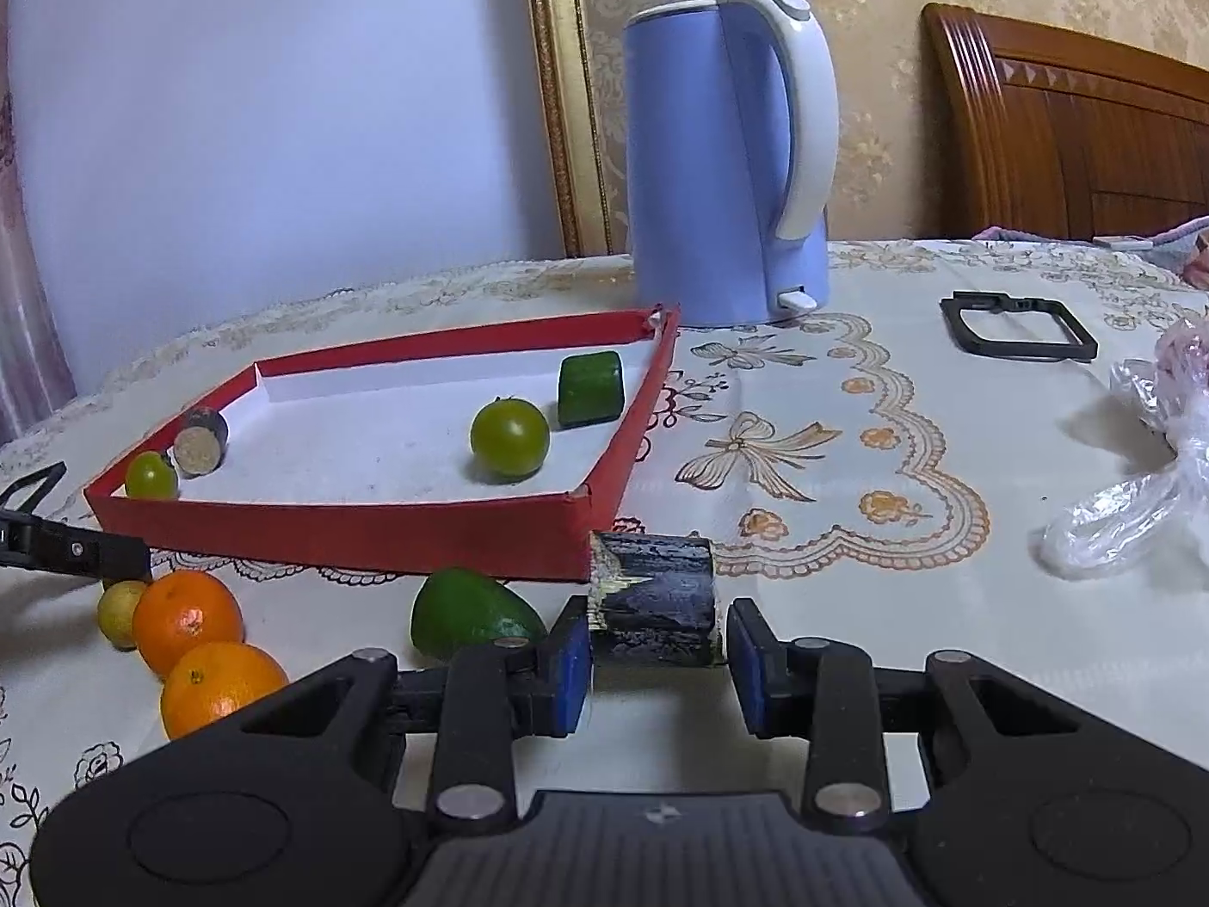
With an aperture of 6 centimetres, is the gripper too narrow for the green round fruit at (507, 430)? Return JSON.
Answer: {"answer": false}
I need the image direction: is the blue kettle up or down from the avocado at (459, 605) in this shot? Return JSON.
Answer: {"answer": "up"}
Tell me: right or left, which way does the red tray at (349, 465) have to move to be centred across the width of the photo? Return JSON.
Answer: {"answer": "right"}
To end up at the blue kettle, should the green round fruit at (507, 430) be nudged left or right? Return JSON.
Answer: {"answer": "right"}
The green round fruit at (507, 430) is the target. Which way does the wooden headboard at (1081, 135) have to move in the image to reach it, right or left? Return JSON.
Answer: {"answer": "left"}
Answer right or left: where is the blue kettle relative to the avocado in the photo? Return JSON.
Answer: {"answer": "right"}
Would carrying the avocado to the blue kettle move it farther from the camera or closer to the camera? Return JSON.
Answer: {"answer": "farther"}
